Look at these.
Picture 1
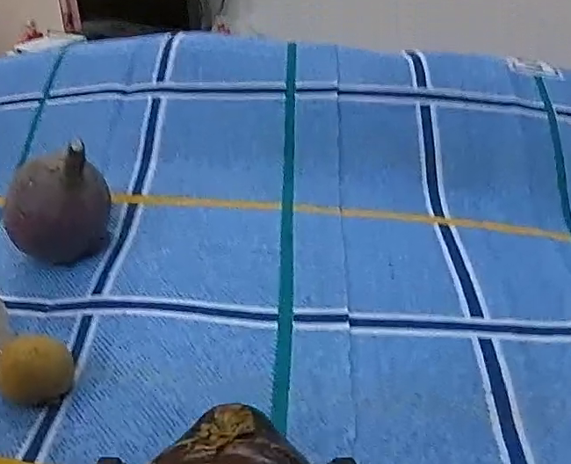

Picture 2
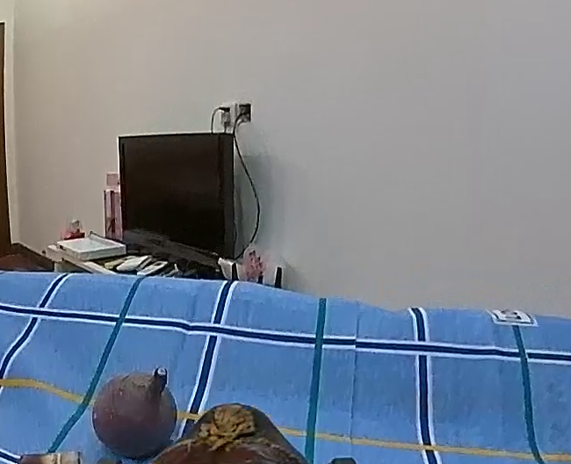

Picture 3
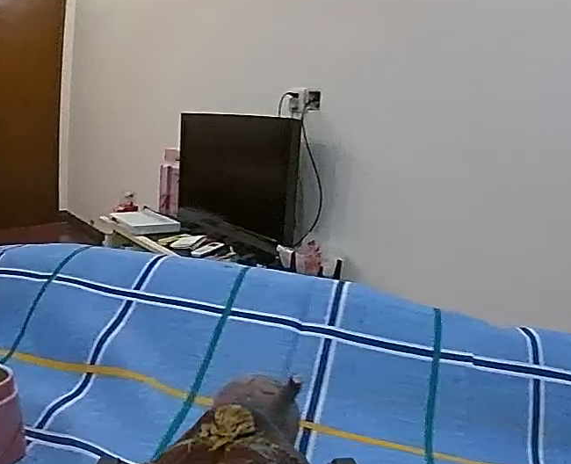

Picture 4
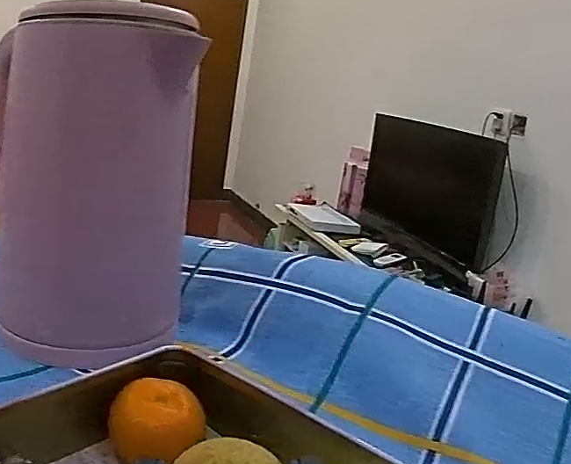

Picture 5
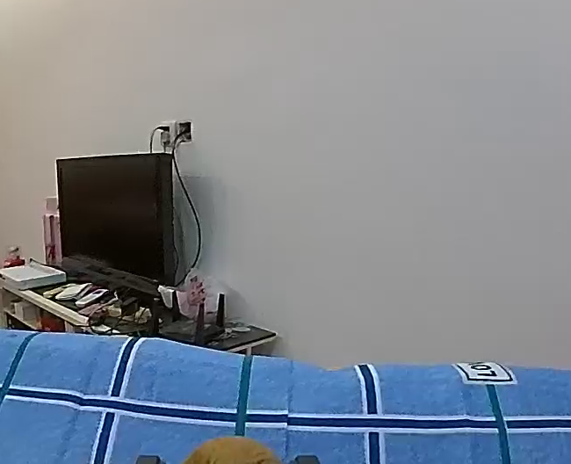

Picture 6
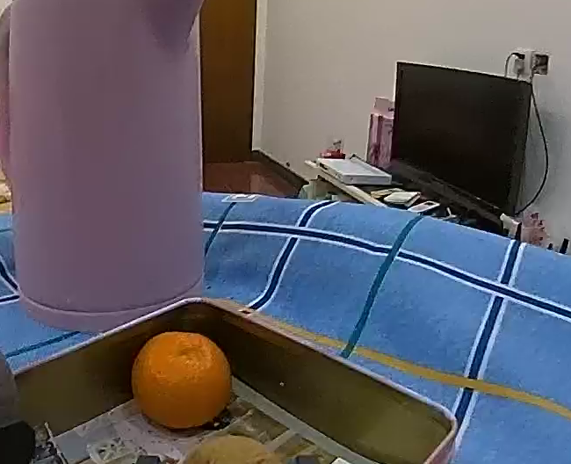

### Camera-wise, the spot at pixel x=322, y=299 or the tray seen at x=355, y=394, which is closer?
The tray seen at x=355, y=394, it seems.

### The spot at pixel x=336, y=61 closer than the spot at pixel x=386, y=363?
No

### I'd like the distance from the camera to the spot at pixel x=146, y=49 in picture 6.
The depth is 29.0cm.

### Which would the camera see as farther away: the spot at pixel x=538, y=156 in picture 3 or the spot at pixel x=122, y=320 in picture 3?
Probably the spot at pixel x=538, y=156 in picture 3.

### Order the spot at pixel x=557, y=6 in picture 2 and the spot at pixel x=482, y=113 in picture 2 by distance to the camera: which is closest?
the spot at pixel x=557, y=6 in picture 2

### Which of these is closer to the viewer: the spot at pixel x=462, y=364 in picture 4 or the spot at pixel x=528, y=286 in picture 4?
The spot at pixel x=462, y=364 in picture 4 is nearer.

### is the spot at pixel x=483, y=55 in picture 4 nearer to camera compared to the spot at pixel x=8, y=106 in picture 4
No

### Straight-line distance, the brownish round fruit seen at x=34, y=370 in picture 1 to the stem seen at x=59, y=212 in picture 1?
I get 8.0cm.

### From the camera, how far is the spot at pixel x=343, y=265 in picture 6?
Around 36.6cm.

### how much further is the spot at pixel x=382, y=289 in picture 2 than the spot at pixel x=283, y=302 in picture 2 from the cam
The spot at pixel x=382, y=289 in picture 2 sits 114.8cm further back.

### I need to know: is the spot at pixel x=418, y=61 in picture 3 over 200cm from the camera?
No

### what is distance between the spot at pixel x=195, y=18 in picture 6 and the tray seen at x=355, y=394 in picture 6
23.2cm or so.

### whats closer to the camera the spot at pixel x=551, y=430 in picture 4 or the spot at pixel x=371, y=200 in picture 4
The spot at pixel x=551, y=430 in picture 4 is nearer.

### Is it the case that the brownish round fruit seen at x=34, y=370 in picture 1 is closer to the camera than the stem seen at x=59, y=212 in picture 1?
Yes

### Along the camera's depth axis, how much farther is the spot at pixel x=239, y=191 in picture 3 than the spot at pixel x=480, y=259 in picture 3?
About 64.6cm further away.

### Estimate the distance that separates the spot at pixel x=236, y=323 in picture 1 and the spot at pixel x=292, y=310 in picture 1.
2.2cm

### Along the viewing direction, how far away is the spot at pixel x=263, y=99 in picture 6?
Looks like 438.0cm.

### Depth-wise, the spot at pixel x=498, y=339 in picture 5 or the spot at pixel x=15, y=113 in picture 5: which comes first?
The spot at pixel x=498, y=339 in picture 5 is in front.

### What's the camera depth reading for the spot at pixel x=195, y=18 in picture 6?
30.7cm.

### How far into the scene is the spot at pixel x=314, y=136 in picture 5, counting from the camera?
Depth: 148.5cm.

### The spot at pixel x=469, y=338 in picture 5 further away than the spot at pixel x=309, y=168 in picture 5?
No

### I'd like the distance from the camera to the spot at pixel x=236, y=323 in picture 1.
It's 19.7cm away.

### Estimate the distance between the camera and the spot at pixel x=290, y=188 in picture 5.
155.4cm from the camera.

